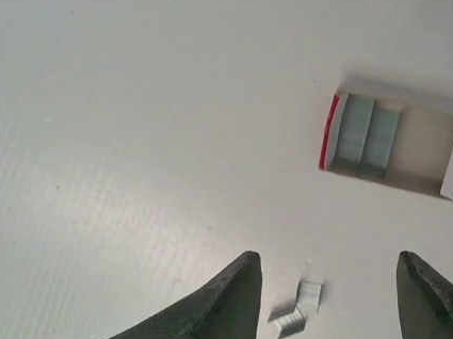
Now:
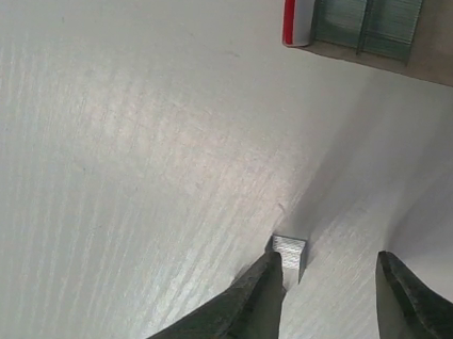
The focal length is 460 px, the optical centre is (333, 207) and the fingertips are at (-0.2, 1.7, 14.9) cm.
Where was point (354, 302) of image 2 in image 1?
[355, 327]
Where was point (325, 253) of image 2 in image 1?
[337, 293]
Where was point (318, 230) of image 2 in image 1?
[331, 278]
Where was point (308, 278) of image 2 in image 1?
[324, 311]
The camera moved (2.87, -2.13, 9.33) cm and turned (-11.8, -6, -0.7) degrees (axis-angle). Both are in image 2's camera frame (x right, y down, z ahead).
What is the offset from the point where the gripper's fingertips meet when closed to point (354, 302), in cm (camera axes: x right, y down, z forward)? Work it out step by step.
Match in image 1: (355, 327)
Lens distortion: small
Corrected for the turn = (355, 327) rotated by (11.8, 6, 0.7) degrees = (402, 231)
Disparity in y = 231 - 302 = -71 px
Pixels from centre = 231 - 207 = 24 px
Depth = (focal length × move down - pixels from centre × move ahead) / disparity = (460 × (-2.13) - 24 × 9.33) / (-71) = (-979.8 - 223.92) / (-71) = -1203.72 / (-71) = 17.0 cm
Right of the camera = (x - centre x) × depth / focal length = (354 - 333) × 17.0 / 460 = 0.8 cm
Down from the camera = (y - centre y) × depth / focal length = (302 - 207) × 17.0 / 460 = 3.5 cm
From the fingertips = (right, down, depth) - fingertips = (0.8, 3.5, 17.0) - (-0.2, 1.7, 14.9) = (1.0, 1.8, 2.1) cm
Between the fingers? no
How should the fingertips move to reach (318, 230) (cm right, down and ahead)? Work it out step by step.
Match in image 1: (331, 278)
Lens distortion: small
Corrected for the turn = (331, 278) rotated by (11.8, 6, 0.7) degrees = (379, 183)
Disparity in x = 379 - 318 = 61 px
Pixels from centre = 379 - 333 = 46 px
Depth = (focal length × move right - pixels from centre × move ahead) / disparity = (460 × 2.87 - 46 × 9.33) / 61 = (1320.2 - 429.18) / 61 = 891.02 / 61 = 14.6 cm
Right of the camera = (x - centre x) × depth / focal length = (318 - 333) × 14.6 / 460 = -0.5 cm
Down from the camera = (y - centre y) × depth / focal length = (230 - 207) × 14.6 / 460 = 0.7 cm
From the fingertips = (right, down, depth) - fingertips = (-0.5, 0.7, 14.6) - (-0.2, 1.7, 14.9) = (-0.3, -1.0, -0.3) cm
Between the fingers? maybe
